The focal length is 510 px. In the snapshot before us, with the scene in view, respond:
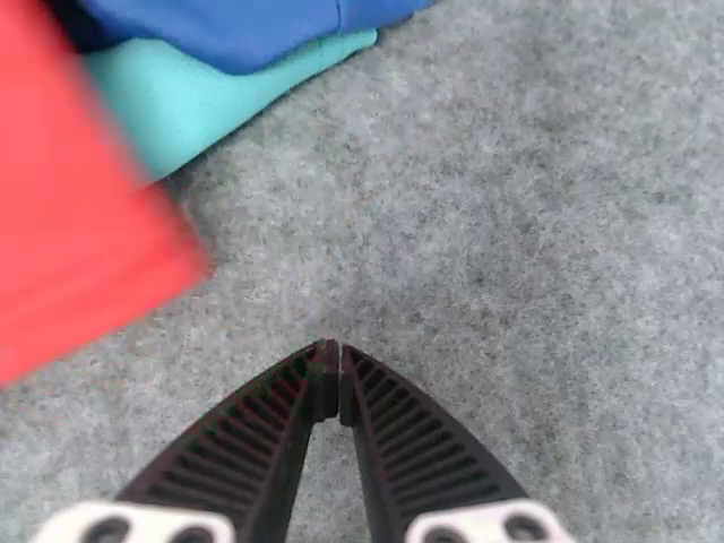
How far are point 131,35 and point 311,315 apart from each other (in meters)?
0.082

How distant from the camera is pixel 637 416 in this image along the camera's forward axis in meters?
0.139

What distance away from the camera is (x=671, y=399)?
0.140 metres

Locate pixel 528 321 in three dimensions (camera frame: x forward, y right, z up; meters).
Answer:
(0.141, 0.043, -0.014)

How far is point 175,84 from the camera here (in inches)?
4.95

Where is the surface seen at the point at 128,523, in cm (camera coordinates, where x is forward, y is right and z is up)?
(6.9, -3.3, -3.4)

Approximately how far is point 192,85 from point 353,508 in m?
0.116

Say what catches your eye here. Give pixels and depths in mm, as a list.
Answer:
- teal shirt (194,103): 128 mm

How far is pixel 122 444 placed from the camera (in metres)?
0.134

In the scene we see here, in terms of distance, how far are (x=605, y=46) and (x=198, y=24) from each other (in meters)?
0.114

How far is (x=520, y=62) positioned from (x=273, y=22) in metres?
0.071

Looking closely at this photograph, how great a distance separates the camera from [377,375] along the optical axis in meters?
0.115

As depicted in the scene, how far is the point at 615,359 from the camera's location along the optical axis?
0.141 meters

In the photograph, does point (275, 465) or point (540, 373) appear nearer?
point (275, 465)

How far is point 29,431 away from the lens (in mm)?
134

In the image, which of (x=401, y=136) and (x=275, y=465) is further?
(x=401, y=136)

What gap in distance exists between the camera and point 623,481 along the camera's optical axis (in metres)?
0.137
